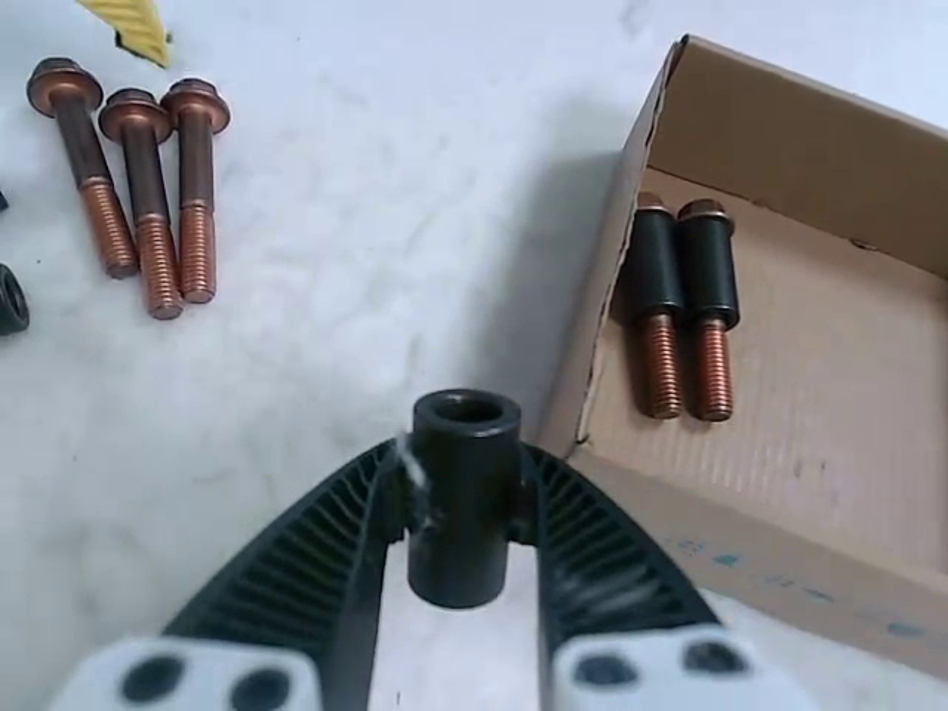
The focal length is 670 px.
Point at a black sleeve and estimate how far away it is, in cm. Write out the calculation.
Location: (464, 511)
Opposite edges: (465, 390), (465, 608)
Size in the image = 608 - 390 = 218 px
Actual size ≈ 4.1 cm
Distance from the camera = focal length * actual size / size in the image = 670 * 4.1 / 218 = 12.6 cm
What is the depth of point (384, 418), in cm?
19.0
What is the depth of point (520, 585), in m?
0.177
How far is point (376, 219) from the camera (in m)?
0.221
